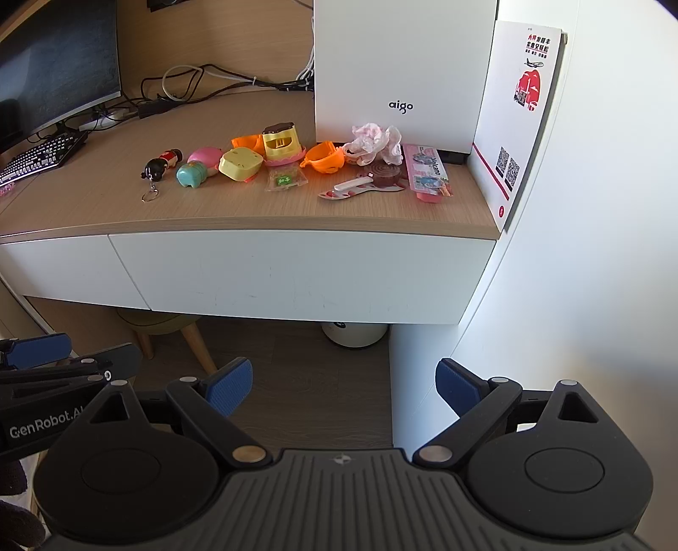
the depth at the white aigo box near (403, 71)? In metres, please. ~0.302 metres
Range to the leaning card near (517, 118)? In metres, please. ~0.240 metres
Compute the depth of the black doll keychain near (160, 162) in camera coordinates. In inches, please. ~14.0 inches
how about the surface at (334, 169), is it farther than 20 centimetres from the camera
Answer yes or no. yes
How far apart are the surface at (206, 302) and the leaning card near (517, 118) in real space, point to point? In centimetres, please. ~44.5 centimetres
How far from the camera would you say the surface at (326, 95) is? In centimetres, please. ~33.1 centimetres
